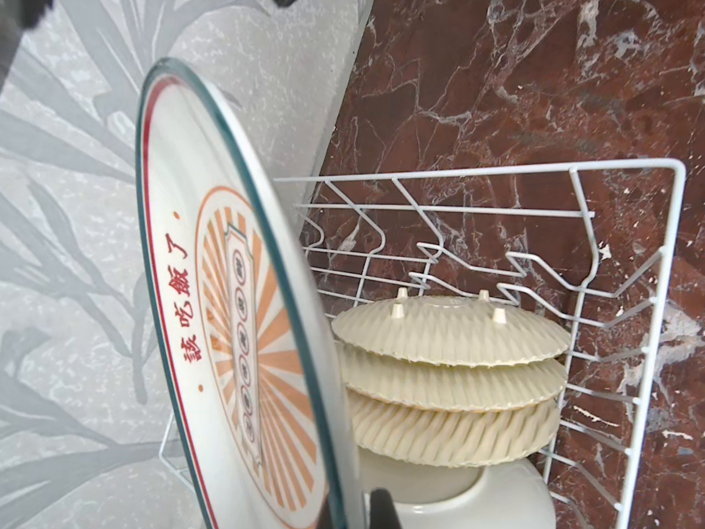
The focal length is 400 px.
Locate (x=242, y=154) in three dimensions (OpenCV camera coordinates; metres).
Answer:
(-0.020, -0.019, 0.076)

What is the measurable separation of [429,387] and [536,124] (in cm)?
30.3

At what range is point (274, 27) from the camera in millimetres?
583

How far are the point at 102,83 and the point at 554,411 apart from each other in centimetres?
52.1

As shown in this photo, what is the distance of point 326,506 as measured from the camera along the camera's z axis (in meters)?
0.078

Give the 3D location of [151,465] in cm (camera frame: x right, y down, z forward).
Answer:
(-26.8, 25.2, 52.6)

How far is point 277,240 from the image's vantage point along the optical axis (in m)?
0.069

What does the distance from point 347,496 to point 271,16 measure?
0.637 metres

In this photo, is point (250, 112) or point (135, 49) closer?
point (135, 49)

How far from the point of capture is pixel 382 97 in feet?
1.864

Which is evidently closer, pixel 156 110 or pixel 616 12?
pixel 156 110

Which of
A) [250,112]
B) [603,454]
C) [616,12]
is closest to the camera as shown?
[603,454]

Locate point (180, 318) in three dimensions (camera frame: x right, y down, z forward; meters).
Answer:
(-0.089, 0.027, 0.207)

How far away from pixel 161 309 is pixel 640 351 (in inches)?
10.22

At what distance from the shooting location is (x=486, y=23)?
488 millimetres

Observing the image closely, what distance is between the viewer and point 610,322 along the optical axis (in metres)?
0.313

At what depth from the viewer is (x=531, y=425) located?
0.762 feet

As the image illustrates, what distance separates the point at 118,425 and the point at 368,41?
0.611 metres

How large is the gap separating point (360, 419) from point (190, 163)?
0.565 ft

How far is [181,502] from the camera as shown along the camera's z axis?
1.844ft

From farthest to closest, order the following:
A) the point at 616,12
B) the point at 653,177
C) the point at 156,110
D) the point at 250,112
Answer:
the point at 250,112 > the point at 616,12 > the point at 653,177 > the point at 156,110

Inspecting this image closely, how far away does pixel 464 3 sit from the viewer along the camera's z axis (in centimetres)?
52.0

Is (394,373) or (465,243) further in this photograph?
(465,243)
